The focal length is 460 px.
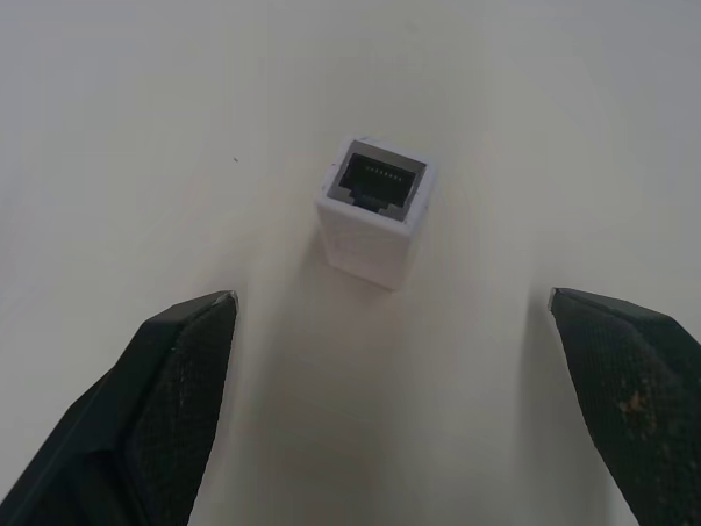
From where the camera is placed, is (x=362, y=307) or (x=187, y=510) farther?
(x=362, y=307)

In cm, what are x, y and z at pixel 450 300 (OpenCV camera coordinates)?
(2.3, 0.9, 10.7)

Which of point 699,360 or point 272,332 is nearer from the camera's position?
point 699,360

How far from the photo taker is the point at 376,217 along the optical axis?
3.24 inches

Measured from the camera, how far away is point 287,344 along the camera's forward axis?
105 mm

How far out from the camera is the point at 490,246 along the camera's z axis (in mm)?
110

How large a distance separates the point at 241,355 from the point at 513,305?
0.209ft

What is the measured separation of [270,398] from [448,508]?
1.70 inches

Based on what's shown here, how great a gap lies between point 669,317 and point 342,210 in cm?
5.7

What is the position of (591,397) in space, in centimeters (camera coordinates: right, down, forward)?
(4.4, 2.5, 8.2)

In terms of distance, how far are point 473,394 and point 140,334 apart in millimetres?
68

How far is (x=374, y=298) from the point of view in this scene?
10.8 cm

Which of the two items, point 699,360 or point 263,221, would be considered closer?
point 699,360

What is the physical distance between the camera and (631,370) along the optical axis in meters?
0.071

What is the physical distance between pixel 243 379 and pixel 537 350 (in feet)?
0.218

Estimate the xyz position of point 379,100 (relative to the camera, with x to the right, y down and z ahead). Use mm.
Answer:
(8, -46, 129)

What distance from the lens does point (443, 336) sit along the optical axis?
104mm

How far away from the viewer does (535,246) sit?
0.110 meters

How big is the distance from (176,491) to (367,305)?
5.5 centimetres

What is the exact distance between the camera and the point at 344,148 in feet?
0.286

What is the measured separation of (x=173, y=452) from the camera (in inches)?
2.66
